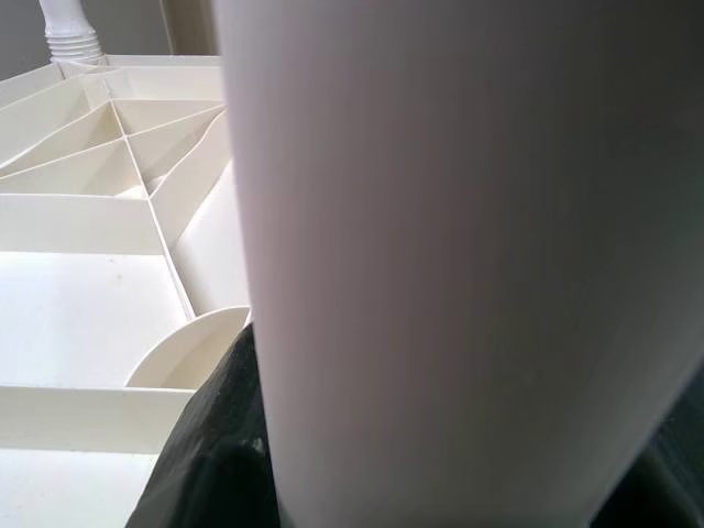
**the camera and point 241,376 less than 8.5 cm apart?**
yes

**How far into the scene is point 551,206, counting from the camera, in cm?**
Estimated at 4.3 cm.

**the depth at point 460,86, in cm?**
The depth is 4.0 cm.

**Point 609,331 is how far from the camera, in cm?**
Close to 5.1 cm.

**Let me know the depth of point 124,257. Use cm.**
I'd estimate 22.7 cm.

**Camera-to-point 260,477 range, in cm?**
That's 6.1 cm.

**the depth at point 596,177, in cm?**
4.2 cm or so.

